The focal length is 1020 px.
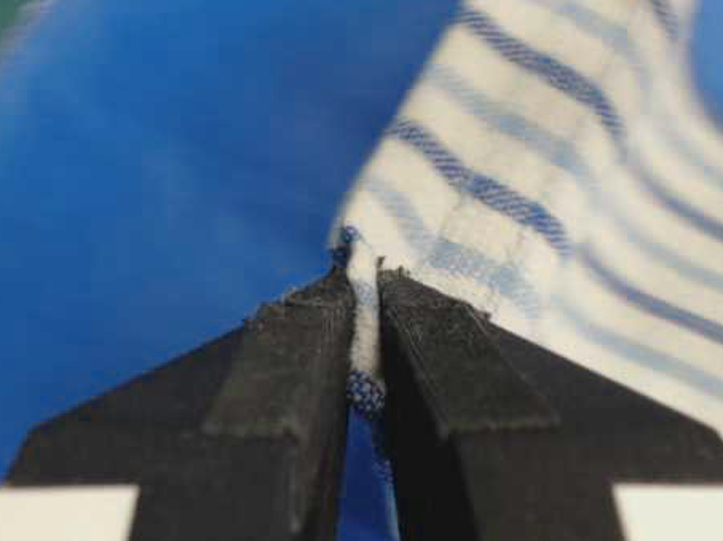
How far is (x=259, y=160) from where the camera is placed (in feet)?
0.843

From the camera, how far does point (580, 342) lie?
0.227m

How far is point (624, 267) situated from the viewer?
23.6 cm

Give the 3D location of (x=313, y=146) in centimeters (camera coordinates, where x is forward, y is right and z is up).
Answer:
(25.9, -1.2, 3.2)

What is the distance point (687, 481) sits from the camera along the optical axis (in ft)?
0.245

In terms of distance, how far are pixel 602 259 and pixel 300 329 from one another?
0.452 feet

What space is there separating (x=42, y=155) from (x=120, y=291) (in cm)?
4.4

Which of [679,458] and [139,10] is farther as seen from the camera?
[139,10]

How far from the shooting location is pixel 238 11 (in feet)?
0.900

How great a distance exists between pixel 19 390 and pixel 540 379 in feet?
0.551

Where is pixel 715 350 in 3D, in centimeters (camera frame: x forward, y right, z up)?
(22.7, 7.8, -1.8)

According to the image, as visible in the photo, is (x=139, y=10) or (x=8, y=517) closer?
(x=8, y=517)

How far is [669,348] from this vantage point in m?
0.228

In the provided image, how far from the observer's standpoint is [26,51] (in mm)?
271

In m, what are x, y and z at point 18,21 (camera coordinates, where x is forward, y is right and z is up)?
(0.276, -0.095, 0.069)

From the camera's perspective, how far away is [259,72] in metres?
0.267

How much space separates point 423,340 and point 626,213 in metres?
0.140

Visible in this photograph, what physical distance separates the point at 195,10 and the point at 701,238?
0.144 meters

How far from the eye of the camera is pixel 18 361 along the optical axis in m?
0.236

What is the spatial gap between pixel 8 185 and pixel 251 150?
0.062 metres

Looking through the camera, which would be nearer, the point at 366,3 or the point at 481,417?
the point at 481,417
